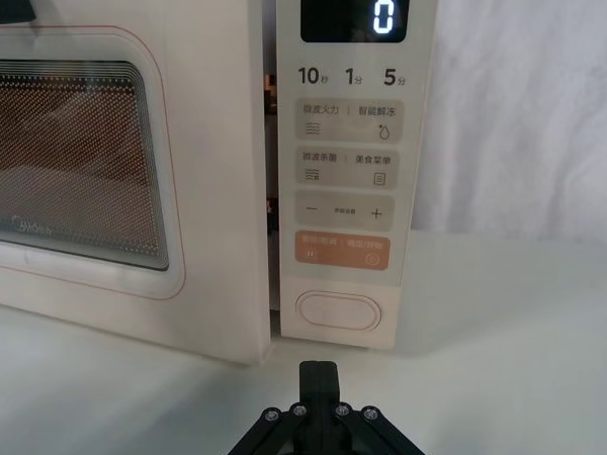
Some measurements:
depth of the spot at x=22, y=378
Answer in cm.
26 centimeters
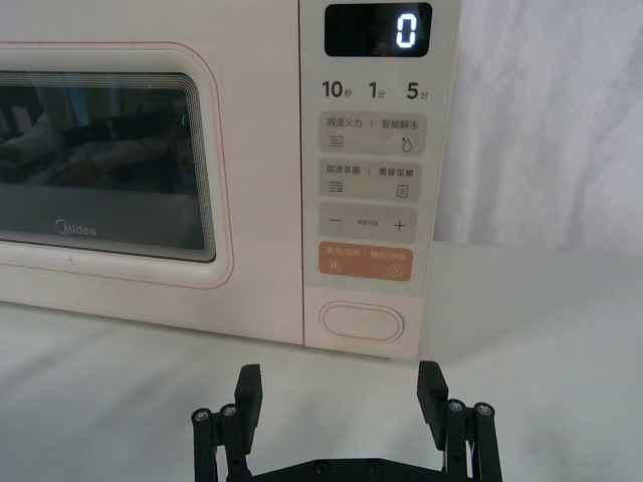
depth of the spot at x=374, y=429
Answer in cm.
24 centimeters
